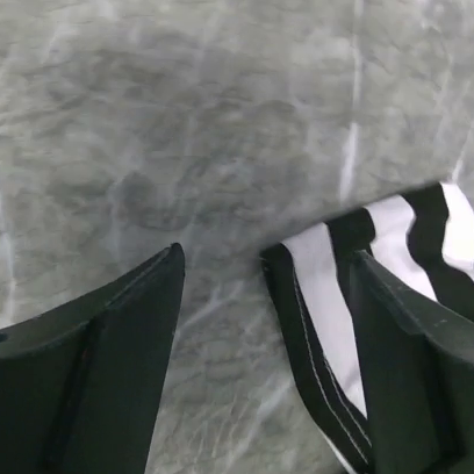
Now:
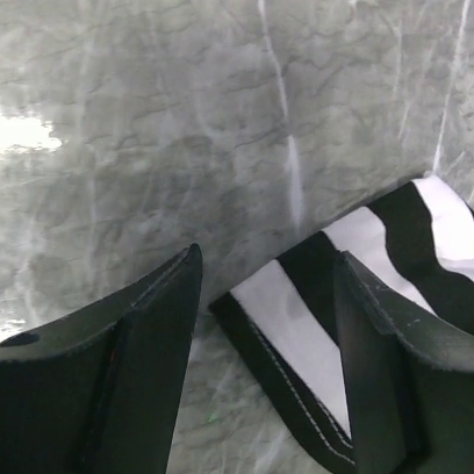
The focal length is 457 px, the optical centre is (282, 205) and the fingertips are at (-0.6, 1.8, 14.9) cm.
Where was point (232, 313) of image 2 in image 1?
[279, 262]
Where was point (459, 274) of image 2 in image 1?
[458, 270]
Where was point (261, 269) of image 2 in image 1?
[308, 230]
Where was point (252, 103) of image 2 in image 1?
[333, 87]
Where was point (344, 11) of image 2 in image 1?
[417, 31]
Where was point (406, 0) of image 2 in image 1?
[461, 35]
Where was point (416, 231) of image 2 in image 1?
[433, 226]
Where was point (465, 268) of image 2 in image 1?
[462, 267]
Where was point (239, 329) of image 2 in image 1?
[281, 278]
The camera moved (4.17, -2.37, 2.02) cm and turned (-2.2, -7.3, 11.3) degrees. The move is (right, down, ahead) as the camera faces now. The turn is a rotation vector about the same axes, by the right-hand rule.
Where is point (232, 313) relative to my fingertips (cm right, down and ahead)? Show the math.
Match in image 1: (279, 262)
Lens distortion: small
Corrected for the turn = (279, 262) rotated by (2.2, 7.3, -11.3) degrees = (347, 238)
Shift in x = 347 − 232 = 115 px
Pixels from centre = 347 − 282 = 65 px
Depth = (focal length × move right − pixels from centre × move ahead) / shift = (457 × 4.17 − 65 × 2.02) / 115 = (1905.69 − 131.3) / 115 = 1774.39 / 115 = 15.4 cm
Right of the camera = (x − centre x) × depth / focal length = (232 − 282) × 15.4 / 457 = -1.7 cm
Down from the camera = (y − centre y) × depth / focal length = (313 − 205) × 15.4 / 457 = 3.6 cm
From the fingertips = (right, down, depth) − fingertips = (-1.7, 3.6, 15.4) − (-0.6, 1.8, 14.9) = (-1.1, 1.8, 0.5) cm
Between the fingers? maybe
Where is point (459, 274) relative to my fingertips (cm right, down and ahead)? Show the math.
Match in image 1: (458, 270)
Lens distortion: small
Corrected for the turn = (458, 270) rotated by (2.2, 7.3, -11.3) degrees = (536, 212)
Shift in x = 536 − 459 = 77 px
Pixels from centre = 536 − 282 = 254 px
Depth = (focal length × move right − pixels from centre × move ahead) / shift = (457 × 4.17 − 254 × 2.02) / 77 = (1905.69 − 513.08) / 77 = 1392.61 / 77 = 18.1 cm
Right of the camera = (x − centre x) × depth / focal length = (459 − 282) × 18.1 / 457 = 7.0 cm
Down from the camera = (y − centre y) × depth / focal length = (274 − 205) × 18.1 / 457 = 2.7 cm
From the fingertips = (right, down, depth) − fingertips = (7.0, 2.7, 18.1) − (-0.6, 1.8, 14.9) = (7.6, 0.9, 3.2) cm
Between the fingers? no
